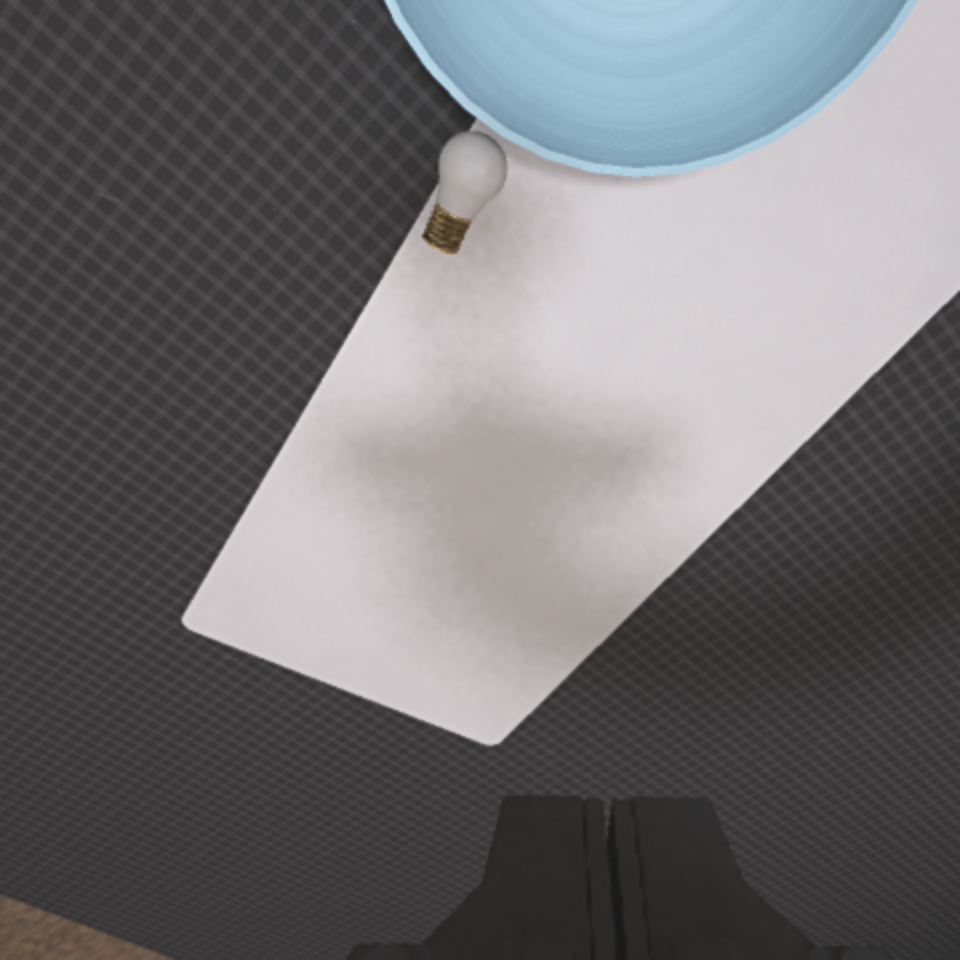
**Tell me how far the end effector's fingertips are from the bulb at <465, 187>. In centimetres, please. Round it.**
27 cm

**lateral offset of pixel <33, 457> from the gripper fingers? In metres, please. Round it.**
0.26 m to the left

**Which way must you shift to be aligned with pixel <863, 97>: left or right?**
right

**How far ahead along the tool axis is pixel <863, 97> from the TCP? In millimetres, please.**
298 mm

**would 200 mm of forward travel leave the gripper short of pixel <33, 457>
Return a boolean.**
true

